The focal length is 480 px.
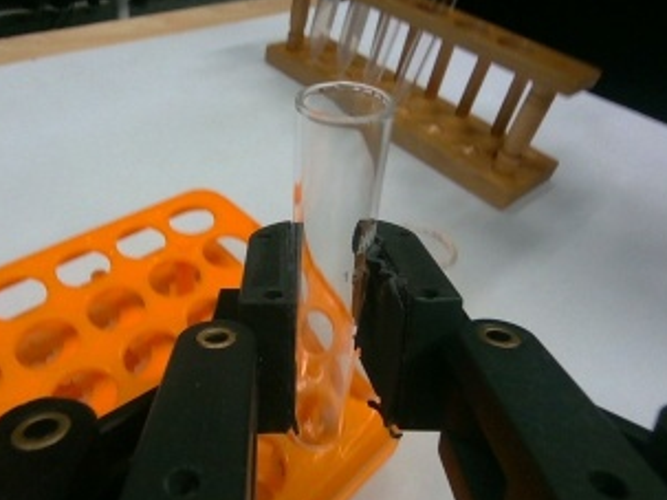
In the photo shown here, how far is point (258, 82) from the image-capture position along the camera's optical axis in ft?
1.258

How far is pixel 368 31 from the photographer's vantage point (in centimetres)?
51.1

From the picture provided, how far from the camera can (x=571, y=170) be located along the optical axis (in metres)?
0.367

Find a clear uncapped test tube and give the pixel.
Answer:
(335, 203)

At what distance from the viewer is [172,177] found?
278mm

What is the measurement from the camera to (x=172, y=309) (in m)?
0.152

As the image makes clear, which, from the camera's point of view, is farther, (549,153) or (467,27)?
(549,153)

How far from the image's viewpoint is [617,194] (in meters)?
0.353

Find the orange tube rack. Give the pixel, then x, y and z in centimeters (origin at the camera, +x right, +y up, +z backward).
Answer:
[93,302], at (-7.8, -1.7, -14.8)

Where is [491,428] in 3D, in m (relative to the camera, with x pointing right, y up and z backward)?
(0.020, -0.022, -0.063)

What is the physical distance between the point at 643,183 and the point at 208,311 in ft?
1.145

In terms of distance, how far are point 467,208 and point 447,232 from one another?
0.031m

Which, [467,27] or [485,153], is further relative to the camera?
[485,153]

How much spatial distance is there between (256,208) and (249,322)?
201mm

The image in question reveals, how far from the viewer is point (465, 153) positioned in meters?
0.332

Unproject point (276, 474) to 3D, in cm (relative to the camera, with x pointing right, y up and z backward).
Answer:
(-1.5, -5.9, -12.4)

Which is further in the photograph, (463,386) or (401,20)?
(401,20)

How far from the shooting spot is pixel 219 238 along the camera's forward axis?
0.181 meters

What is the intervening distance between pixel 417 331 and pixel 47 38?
492 millimetres
